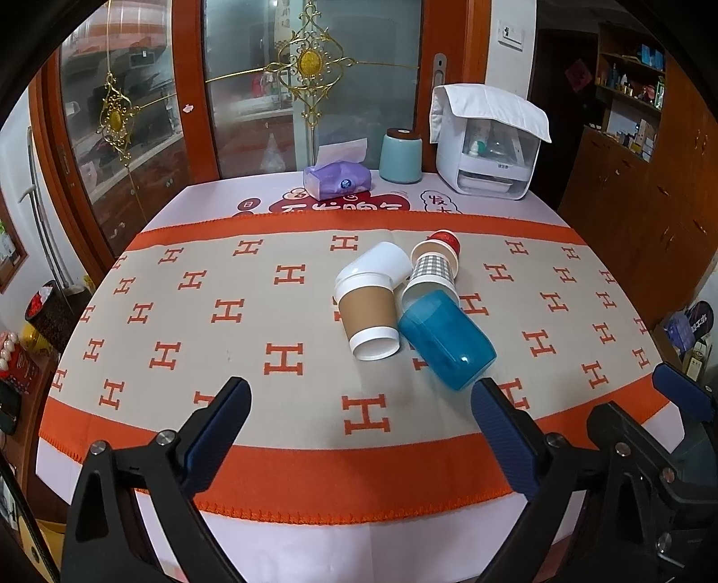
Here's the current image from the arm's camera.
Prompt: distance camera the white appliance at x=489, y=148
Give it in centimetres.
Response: 54.8

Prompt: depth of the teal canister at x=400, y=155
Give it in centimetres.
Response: 60.3

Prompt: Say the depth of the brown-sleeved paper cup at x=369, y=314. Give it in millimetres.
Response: 288

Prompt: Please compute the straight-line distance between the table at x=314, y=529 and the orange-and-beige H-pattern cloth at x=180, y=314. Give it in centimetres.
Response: 33.5

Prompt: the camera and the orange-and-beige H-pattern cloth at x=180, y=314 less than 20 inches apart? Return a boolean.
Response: True

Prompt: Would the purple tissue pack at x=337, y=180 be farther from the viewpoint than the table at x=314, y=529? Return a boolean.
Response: True

